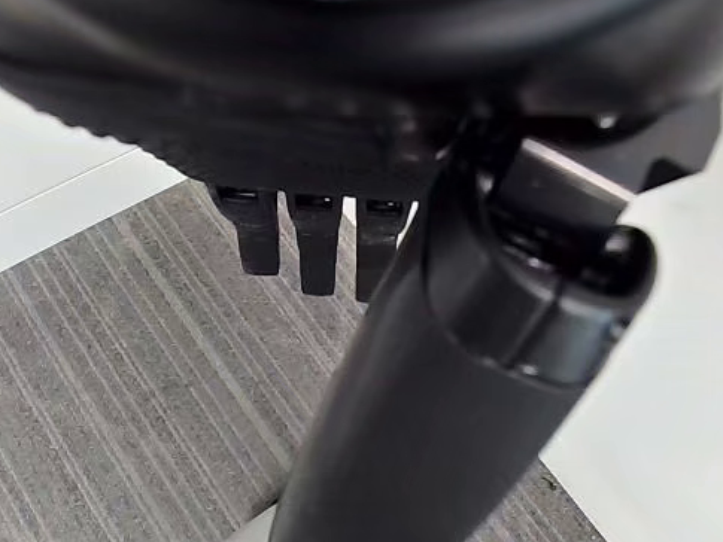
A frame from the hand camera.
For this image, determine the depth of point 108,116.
6.6 centimetres
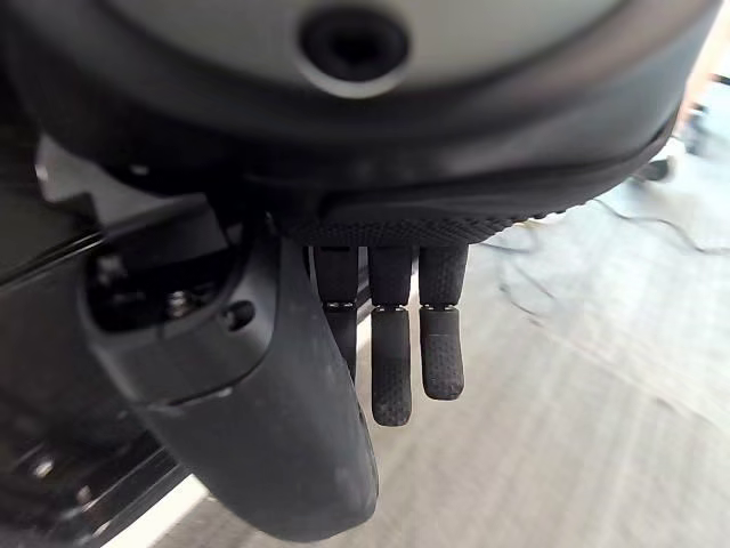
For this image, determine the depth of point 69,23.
3.8 centimetres
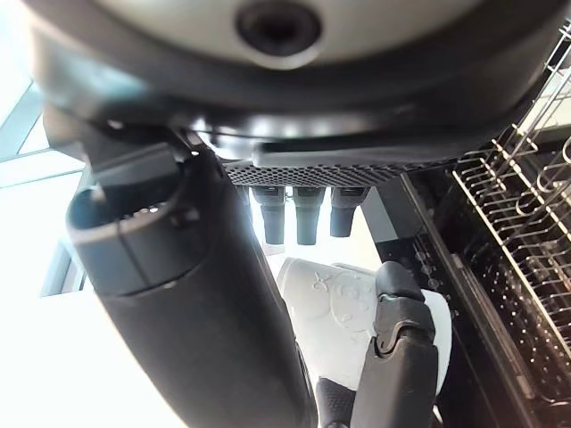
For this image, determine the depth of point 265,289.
7.3 centimetres
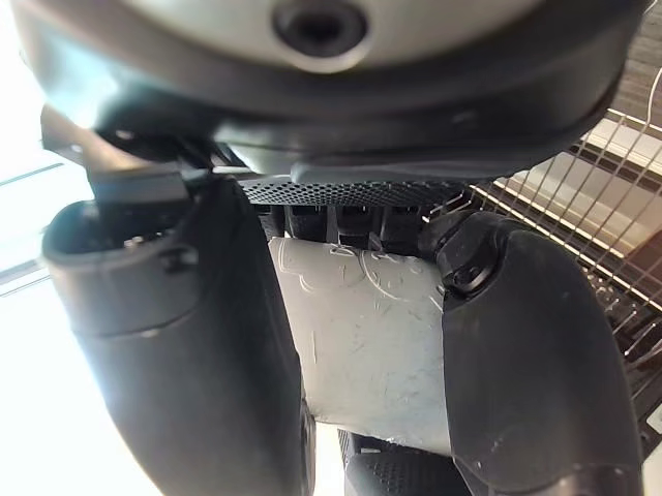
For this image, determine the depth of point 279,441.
7.4 centimetres
